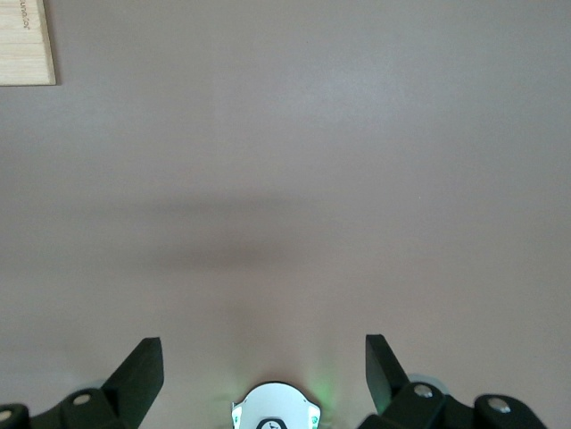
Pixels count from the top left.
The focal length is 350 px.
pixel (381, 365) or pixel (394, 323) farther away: pixel (394, 323)
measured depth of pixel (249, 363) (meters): 0.72
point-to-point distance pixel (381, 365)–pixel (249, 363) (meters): 0.65
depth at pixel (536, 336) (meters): 0.68
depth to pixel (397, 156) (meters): 0.61
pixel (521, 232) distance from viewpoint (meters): 0.64
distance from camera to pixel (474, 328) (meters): 0.68
